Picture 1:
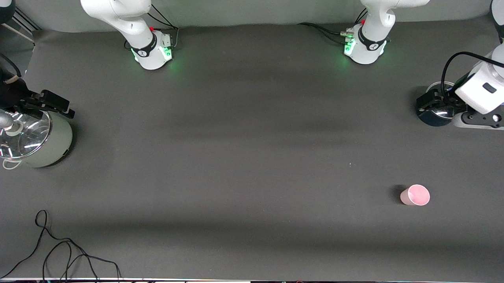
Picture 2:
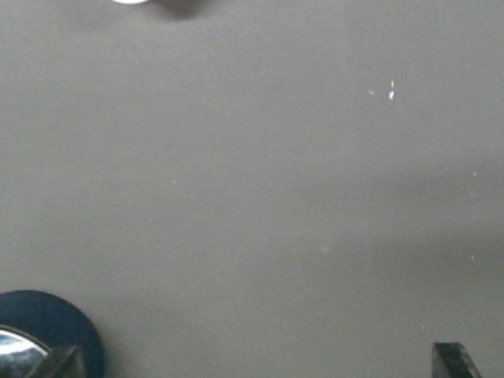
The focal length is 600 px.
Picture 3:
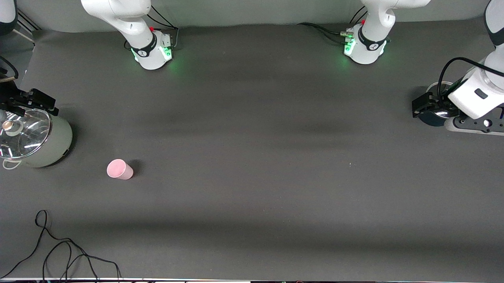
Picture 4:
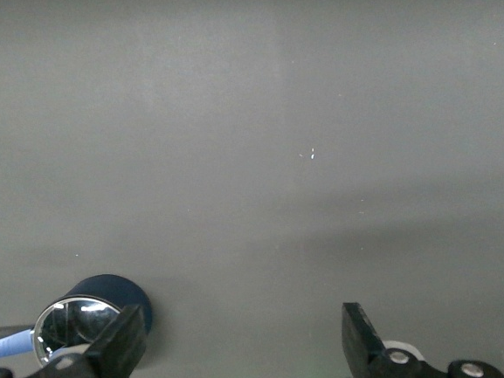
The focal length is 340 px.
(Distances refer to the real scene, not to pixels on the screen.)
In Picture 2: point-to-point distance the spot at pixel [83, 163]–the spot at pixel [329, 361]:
0.323 m
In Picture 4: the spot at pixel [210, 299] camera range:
0.615 m
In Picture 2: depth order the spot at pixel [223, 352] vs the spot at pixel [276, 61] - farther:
the spot at pixel [223, 352]
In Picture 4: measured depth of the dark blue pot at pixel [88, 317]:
0.546 m
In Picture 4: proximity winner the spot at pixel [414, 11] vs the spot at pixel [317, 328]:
the spot at pixel [414, 11]
